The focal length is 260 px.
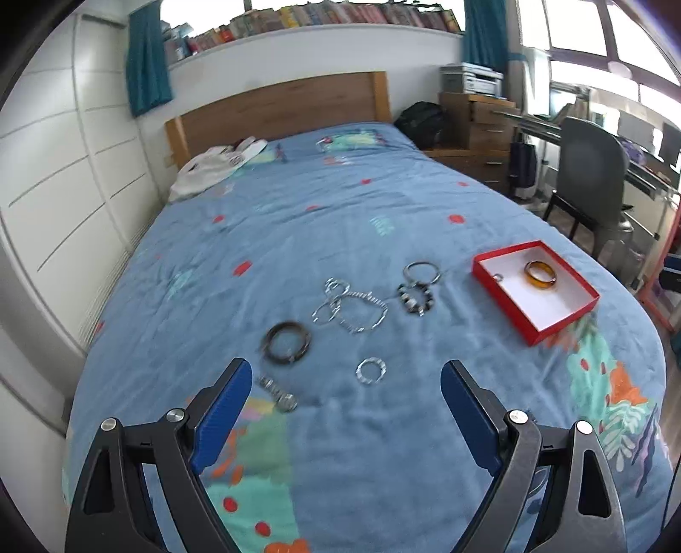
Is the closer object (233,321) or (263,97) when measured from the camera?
(233,321)

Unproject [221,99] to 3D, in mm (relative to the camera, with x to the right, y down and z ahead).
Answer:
(-828, -1264, 1250)

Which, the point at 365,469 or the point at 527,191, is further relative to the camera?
the point at 527,191

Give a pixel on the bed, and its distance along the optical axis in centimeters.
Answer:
(297, 221), 70.6 centimeters

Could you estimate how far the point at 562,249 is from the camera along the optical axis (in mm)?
495

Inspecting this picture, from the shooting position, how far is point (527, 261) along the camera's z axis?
1.561 feet

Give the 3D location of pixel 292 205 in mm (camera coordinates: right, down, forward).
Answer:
(-173, -272, 800)

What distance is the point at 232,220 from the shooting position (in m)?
0.784

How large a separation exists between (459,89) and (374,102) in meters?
0.648

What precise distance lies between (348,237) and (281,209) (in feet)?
0.986

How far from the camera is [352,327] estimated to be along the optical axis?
414 mm

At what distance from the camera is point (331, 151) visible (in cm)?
124.8

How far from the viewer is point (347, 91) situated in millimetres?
1411

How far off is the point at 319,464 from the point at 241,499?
0.119 metres

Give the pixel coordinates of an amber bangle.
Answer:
(539, 275)

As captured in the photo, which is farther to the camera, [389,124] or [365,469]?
[389,124]

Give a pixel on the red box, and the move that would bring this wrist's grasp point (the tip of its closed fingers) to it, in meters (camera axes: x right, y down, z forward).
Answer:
(507,306), offset (0.271, -0.007, 0.251)

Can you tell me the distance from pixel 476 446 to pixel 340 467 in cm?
25.2

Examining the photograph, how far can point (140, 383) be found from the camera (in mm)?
361

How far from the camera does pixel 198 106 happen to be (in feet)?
4.103
